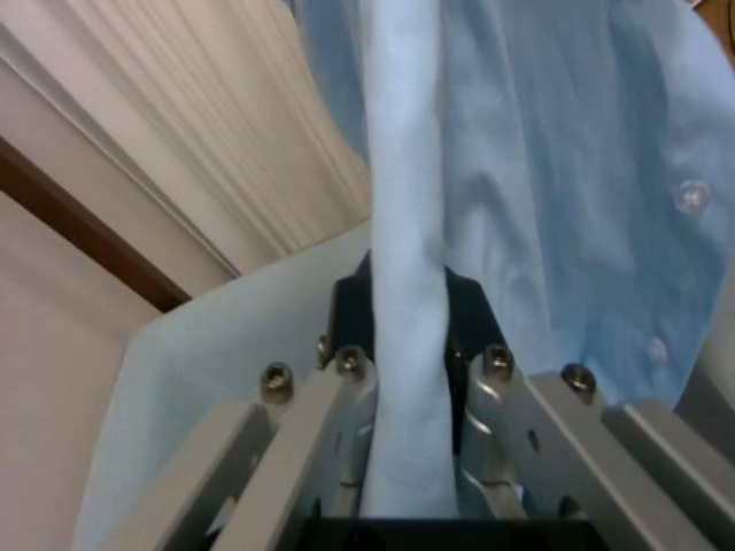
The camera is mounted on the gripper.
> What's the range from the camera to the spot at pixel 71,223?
Approx. 56.1 cm
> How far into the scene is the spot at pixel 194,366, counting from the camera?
Approx. 59.1 cm
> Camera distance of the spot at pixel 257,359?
Approx. 61.4 cm
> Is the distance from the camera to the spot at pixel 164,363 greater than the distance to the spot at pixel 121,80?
No
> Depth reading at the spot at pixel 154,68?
Approx. 83.5 cm
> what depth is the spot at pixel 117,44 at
Approx. 79.3 cm
